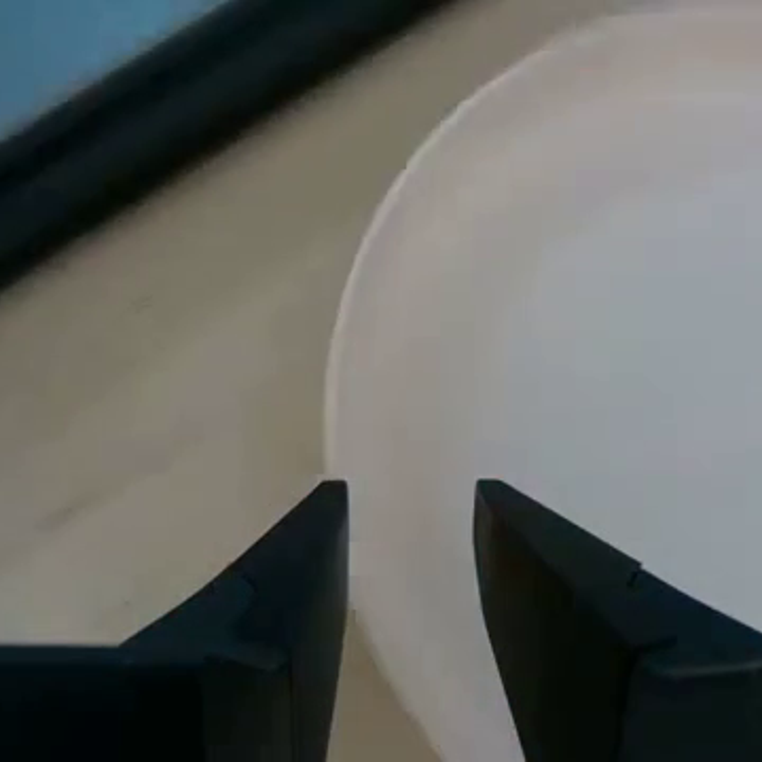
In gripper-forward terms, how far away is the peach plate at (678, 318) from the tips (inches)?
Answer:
2.1
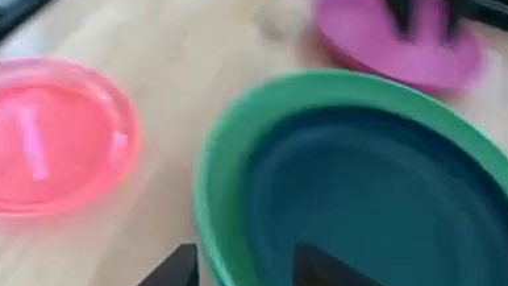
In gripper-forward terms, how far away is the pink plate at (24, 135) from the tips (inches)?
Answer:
8.7
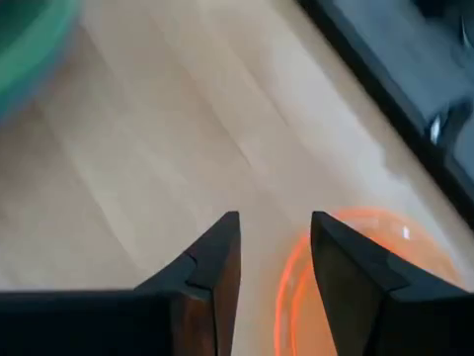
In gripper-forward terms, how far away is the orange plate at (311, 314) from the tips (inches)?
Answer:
2.2
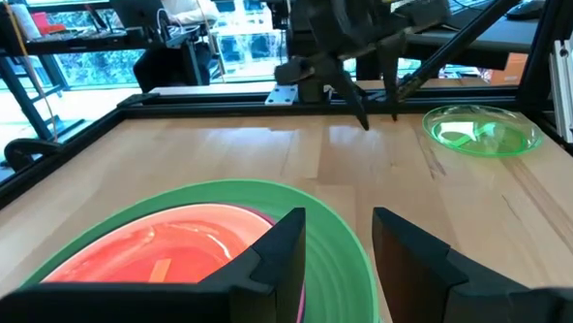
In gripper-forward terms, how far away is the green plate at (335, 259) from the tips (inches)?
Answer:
4.3
